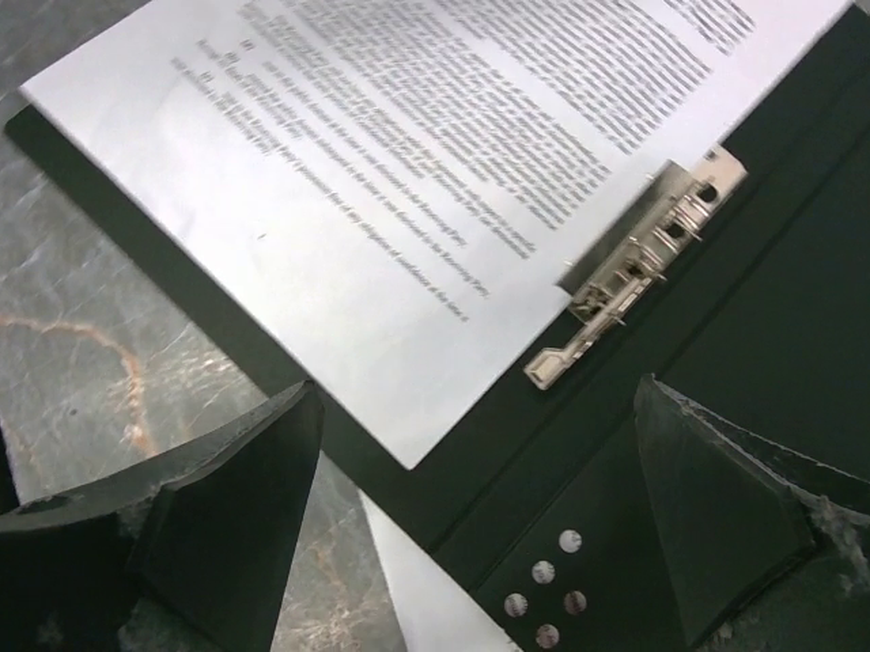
### Looking at the image, is the folder at (848, 318) situated on the gripper's left or right? Use a full sentence.
Relative to my fingers, the folder at (848, 318) is on my right.

### Does the metal clip sit on the left-hand side of the gripper in this picture?
No.

### Along the line the hand is pointing, how far ahead of the fingertips does the metal clip lie? In mm, please. Use a full sentence.
The axial distance from the jaws to the metal clip is 99 mm.

